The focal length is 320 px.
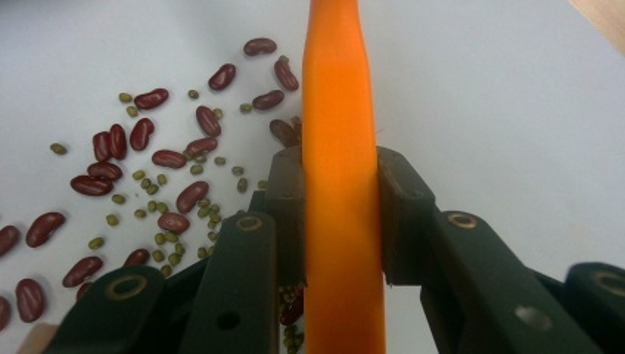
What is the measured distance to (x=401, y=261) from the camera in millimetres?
80

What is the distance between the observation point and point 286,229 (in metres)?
0.077

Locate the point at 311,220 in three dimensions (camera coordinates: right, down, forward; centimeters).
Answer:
(0.0, 1.2, 8.6)

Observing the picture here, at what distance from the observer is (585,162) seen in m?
0.200

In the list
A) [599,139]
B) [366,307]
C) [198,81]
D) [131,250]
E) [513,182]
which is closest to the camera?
[366,307]

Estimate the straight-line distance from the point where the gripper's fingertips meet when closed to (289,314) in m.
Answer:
0.066

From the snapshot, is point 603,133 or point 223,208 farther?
point 603,133

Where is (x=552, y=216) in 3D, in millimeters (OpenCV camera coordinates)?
(140, 23, 186)

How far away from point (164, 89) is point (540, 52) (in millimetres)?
235

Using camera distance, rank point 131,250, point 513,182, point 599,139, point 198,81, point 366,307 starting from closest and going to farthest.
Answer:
point 366,307 < point 131,250 < point 198,81 < point 513,182 < point 599,139

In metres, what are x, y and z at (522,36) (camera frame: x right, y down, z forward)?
(0.141, -0.094, 0.212)

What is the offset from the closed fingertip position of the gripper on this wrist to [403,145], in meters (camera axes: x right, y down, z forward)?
(0.041, -0.024, 0.063)

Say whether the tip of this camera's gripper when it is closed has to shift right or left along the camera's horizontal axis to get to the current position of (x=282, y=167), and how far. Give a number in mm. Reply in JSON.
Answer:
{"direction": "left", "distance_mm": 17}

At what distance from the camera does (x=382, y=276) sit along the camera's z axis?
3.41 inches

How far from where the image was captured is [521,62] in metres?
0.207

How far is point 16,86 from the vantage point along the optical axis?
0.465 ft

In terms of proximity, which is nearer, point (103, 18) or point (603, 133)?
point (103, 18)

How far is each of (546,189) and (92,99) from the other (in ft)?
0.814

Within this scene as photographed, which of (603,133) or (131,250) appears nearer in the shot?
(131,250)

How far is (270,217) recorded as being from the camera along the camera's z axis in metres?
0.075

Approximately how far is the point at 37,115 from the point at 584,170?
29.8 cm

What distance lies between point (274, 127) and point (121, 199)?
3.01 inches

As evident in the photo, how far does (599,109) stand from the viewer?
21.2 centimetres

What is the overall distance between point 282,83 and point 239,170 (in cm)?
5.1

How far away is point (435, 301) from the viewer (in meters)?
0.073

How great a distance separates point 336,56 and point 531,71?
7.27 inches

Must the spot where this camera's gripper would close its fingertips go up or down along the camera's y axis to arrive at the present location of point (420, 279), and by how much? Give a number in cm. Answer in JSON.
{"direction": "down", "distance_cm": 2.0}
